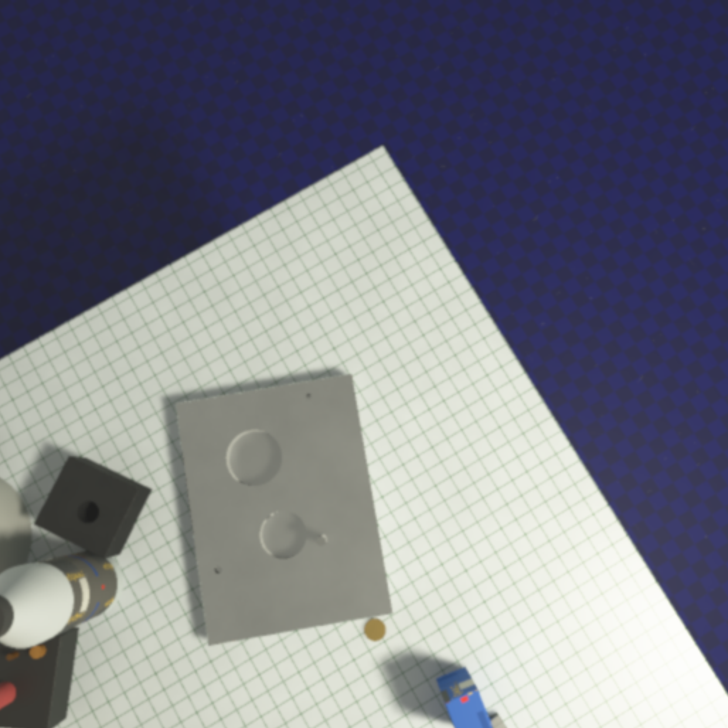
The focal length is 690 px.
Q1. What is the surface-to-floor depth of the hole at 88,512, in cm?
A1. 1.8

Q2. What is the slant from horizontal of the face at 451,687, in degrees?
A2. 90

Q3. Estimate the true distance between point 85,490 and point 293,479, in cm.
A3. 18.1

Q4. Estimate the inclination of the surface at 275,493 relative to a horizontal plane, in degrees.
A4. 0

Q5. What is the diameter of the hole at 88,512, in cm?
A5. 1.9

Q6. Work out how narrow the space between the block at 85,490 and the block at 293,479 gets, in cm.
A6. 3.7

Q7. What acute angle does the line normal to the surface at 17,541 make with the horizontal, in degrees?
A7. 1

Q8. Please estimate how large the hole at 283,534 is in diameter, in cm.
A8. 4.2

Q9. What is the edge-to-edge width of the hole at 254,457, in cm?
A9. 5.1

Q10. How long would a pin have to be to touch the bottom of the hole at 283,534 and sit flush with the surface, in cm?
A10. 1.3

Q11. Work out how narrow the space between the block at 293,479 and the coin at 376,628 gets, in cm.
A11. 0.5

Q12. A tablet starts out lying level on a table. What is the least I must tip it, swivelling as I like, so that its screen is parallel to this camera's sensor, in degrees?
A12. 10

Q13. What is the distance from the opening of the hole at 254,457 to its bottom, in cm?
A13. 1.5

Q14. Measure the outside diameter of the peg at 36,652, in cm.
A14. 1.1

